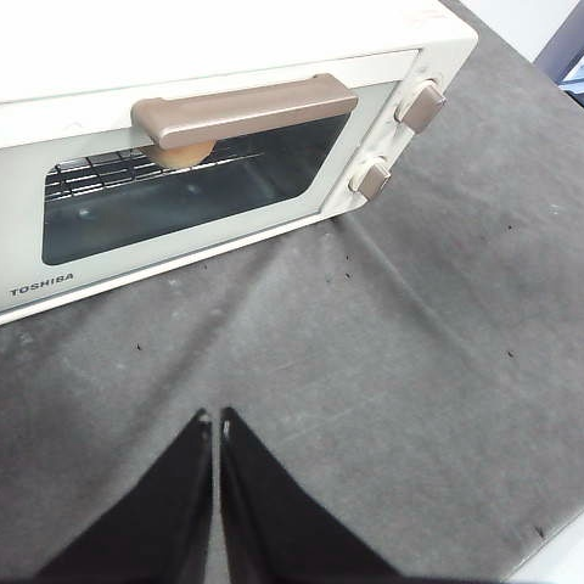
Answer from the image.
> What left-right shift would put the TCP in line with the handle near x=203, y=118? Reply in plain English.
I need to move sideways to line up with the handle near x=203, y=118, and the move is 0.7cm to the left.
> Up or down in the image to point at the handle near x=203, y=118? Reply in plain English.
In the camera picture, the jaws need to travel toward the handle near x=203, y=118 by going up.
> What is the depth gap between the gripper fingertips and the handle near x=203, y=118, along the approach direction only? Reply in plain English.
Measured along the approach axis, the fingertips are short of the handle near x=203, y=118 by 16.7cm.
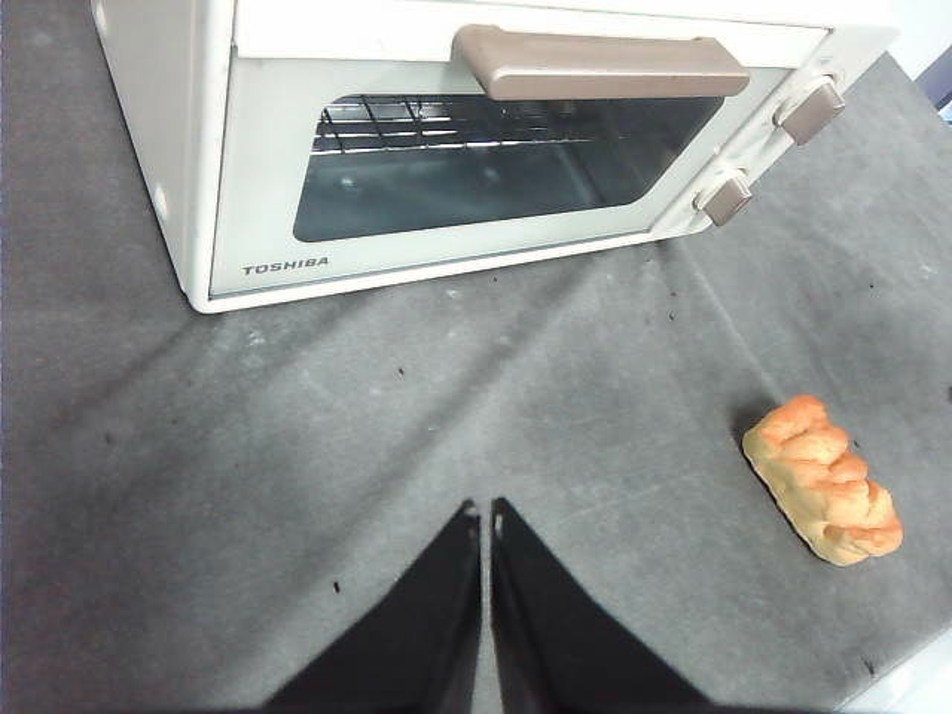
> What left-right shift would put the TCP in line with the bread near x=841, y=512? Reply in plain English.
I need to move sideways to line up with the bread near x=841, y=512, and the move is 20.6cm to the right.
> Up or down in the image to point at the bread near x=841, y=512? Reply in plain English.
In the camera picture, the jaws need to travel toward the bread near x=841, y=512 by going down.
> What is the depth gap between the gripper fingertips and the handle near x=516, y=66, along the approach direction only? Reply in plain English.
Measured along the approach axis, the fingertips are short of the handle near x=516, y=66 by 13.1cm.
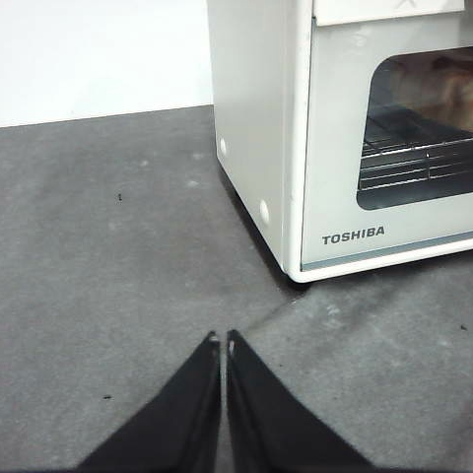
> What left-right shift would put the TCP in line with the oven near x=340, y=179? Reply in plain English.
I need to move sideways to line up with the oven near x=340, y=179, and the move is 6.5cm to the right.
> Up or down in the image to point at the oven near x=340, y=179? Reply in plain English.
In the camera picture, the jaws need to travel toward the oven near x=340, y=179 by going up.
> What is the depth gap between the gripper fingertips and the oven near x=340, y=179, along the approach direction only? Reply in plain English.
Measured along the approach axis, the fingertips are short of the oven near x=340, y=179 by 13.1cm.
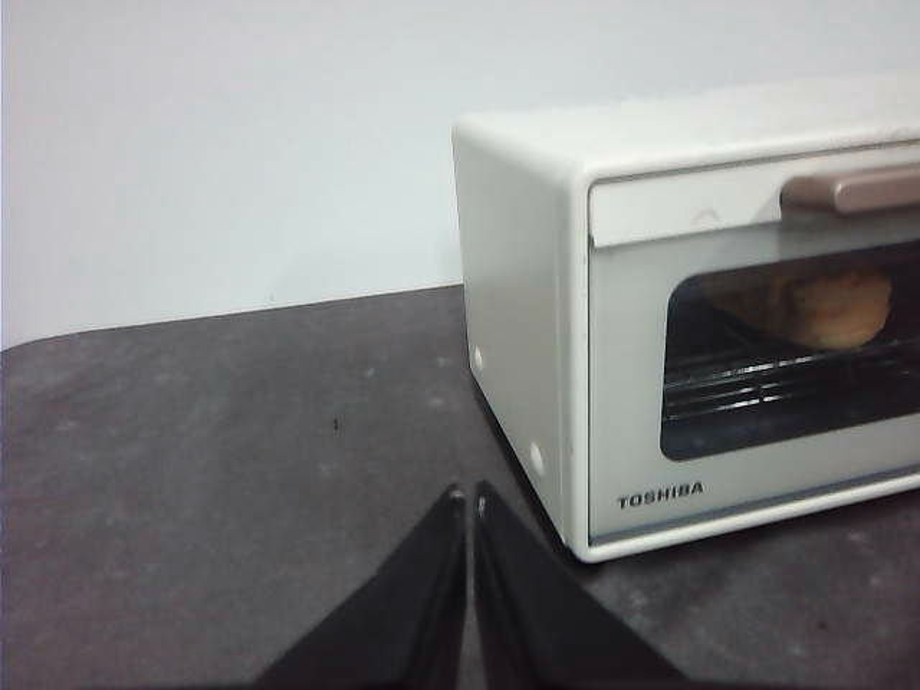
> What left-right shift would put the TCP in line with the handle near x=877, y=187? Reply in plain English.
I need to move sideways to line up with the handle near x=877, y=187, and the move is 13.6cm to the right.
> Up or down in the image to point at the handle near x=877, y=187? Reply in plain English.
In the camera picture, the jaws need to travel toward the handle near x=877, y=187 by going up.
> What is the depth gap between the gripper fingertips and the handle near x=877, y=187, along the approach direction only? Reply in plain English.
Measured along the approach axis, the fingertips are short of the handle near x=877, y=187 by 10.9cm.
